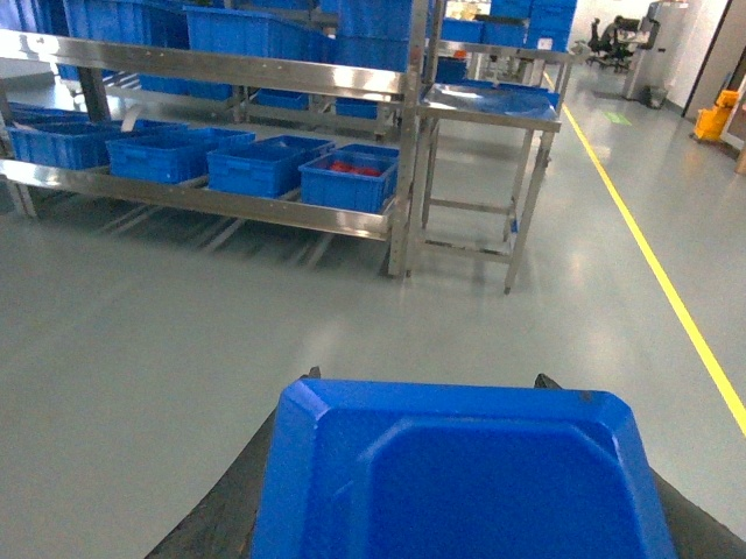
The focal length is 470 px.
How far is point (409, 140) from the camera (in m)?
1.84
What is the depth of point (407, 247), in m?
2.17
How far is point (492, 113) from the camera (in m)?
1.82
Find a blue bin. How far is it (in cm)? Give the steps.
Pixel: (332, 189)
Endpoints: (301, 173), (394, 187)
Size in the image = sqrt((394 - 301)^2 + (187 - 173)^2) = 94 px
Actual size: about 41.4 cm
Depth = focal length * actual size / size in the image = 470 * 41.4 / 94 = 207.0 cm
